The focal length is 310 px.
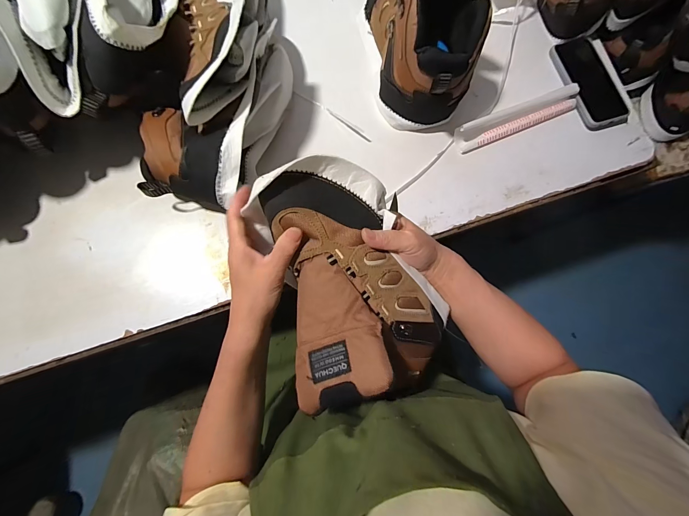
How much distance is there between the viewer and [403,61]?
389 mm

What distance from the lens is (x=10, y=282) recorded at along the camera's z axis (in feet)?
1.325

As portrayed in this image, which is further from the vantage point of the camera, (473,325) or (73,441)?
(73,441)

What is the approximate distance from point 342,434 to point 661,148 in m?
0.805

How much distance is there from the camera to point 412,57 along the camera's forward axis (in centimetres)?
37.9

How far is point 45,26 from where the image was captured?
305 mm

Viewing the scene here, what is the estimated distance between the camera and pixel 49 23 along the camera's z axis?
0.997ft

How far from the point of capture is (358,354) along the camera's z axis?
10.61 inches

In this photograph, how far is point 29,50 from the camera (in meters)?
0.324

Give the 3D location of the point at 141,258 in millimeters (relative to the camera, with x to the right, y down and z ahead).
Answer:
(-278, 0, 424)

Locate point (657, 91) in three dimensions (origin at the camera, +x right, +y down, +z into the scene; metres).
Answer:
(0.592, -0.315, 0.586)

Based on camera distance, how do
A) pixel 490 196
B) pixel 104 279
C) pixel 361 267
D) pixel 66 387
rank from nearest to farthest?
1. pixel 361 267
2. pixel 104 279
3. pixel 490 196
4. pixel 66 387

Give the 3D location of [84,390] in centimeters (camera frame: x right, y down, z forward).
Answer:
(-89.3, 45.6, 106.2)

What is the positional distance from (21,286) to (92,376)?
904 mm

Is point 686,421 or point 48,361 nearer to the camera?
point 48,361

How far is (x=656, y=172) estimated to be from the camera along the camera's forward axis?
1.968 feet

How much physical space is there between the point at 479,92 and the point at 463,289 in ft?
1.173

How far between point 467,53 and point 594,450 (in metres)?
0.418

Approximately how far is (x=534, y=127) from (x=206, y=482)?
2.154 ft

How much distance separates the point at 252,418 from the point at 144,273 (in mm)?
249

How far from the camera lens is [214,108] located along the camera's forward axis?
354 millimetres

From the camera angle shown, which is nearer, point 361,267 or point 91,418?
point 361,267

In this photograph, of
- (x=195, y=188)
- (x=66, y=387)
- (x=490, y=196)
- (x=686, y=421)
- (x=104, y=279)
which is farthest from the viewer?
(x=686, y=421)
